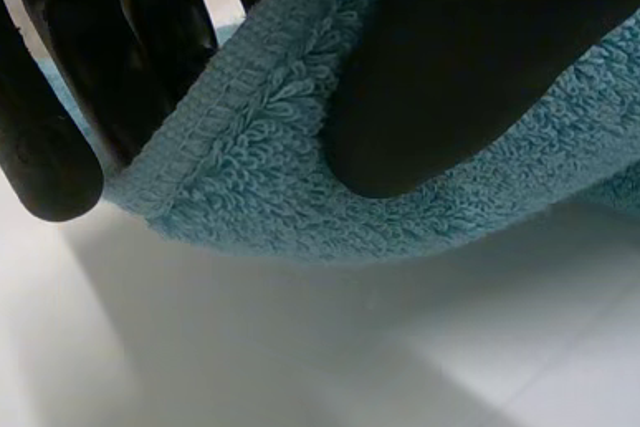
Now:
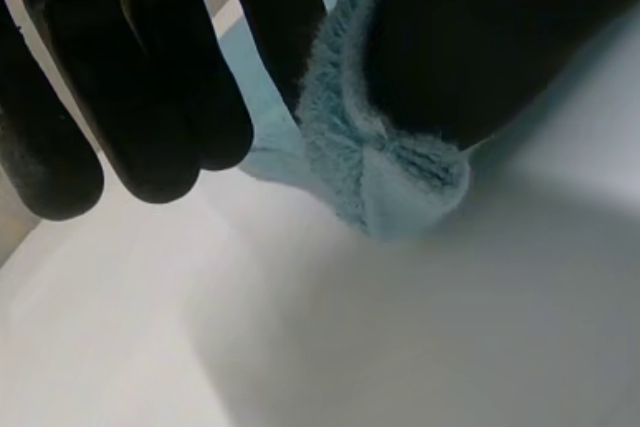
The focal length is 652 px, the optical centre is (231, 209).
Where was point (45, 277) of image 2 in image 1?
out of view
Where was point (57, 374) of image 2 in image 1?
out of view
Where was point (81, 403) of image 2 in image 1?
out of view
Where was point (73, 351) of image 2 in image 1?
out of view
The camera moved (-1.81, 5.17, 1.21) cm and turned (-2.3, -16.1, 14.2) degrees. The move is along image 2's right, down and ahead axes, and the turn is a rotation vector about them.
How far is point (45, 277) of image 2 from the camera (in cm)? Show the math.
Same point in image 1: out of view, so can't triangulate
Depth by eye ~ 46.8 cm
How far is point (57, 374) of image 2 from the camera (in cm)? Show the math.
Same point in image 1: out of view, so can't triangulate
Depth by eye ~ 32.6 cm
